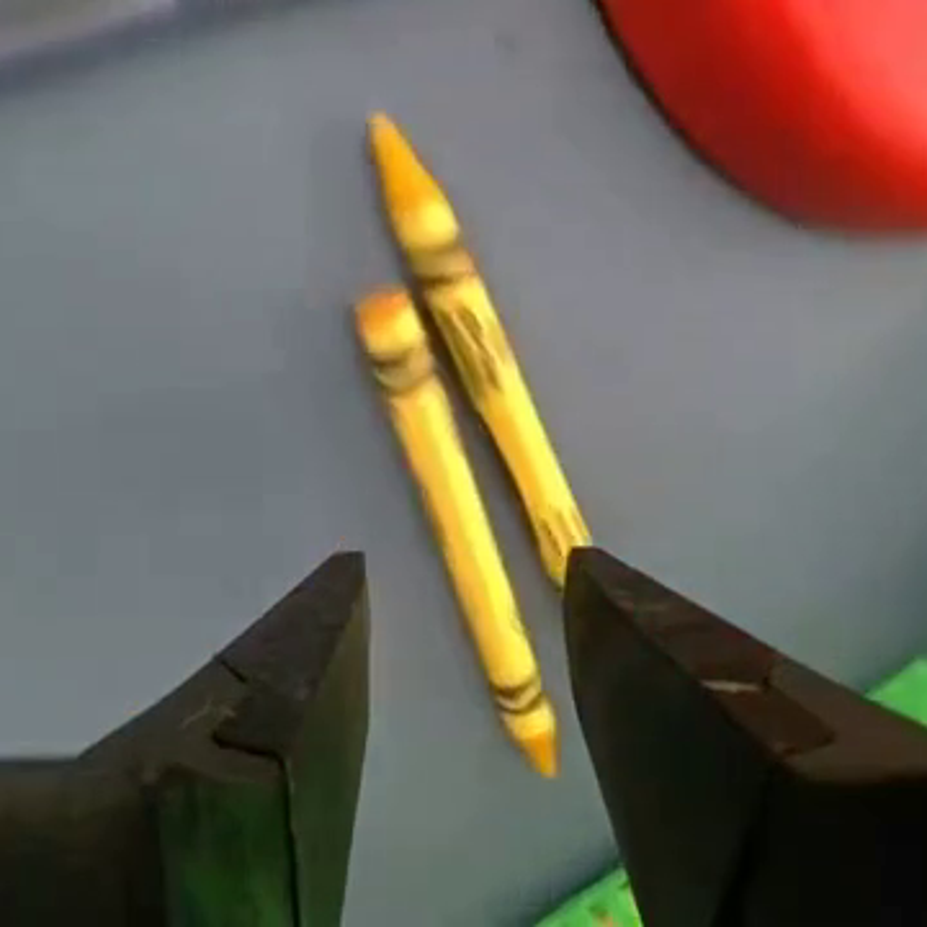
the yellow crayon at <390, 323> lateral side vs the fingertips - left
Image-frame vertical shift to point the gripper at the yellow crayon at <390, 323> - up
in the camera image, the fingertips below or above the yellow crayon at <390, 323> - below
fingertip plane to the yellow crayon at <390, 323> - 2.3 cm
